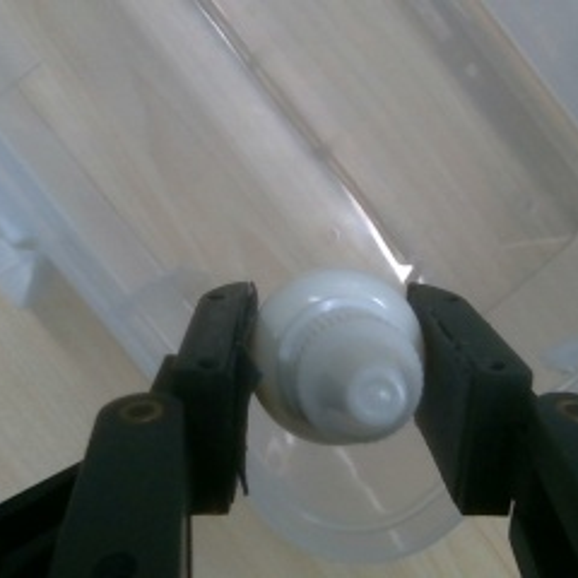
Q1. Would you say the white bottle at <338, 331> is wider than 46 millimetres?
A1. No

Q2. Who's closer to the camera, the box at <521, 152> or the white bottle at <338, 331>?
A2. The white bottle

